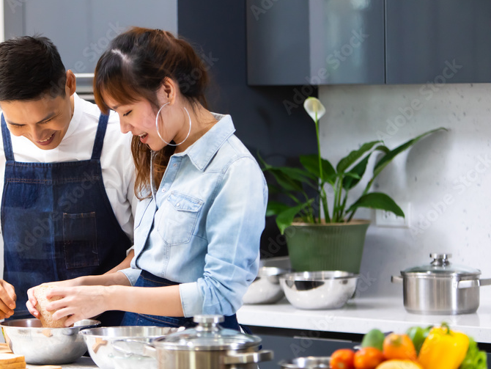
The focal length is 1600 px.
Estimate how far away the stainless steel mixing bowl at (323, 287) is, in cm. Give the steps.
Endpoints: (280, 285), (357, 283)
True size ≈ 20.7 cm
Size in pixels = √((357 - 280)² + (285 - 283)²) = 77 px
Distance from the camera = focal length × true size / size in pixels = 1600 × 20.7 / 77 = 430.1 cm
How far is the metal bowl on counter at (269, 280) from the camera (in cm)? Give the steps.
Endpoints: (266, 258), (266, 304)
True size ≈ 12.8 cm
Size in pixels = 304 - 258 = 46 px
Distance from the camera = focal length × true size / size in pixels = 1600 × 12.8 / 46 = 445.2 cm
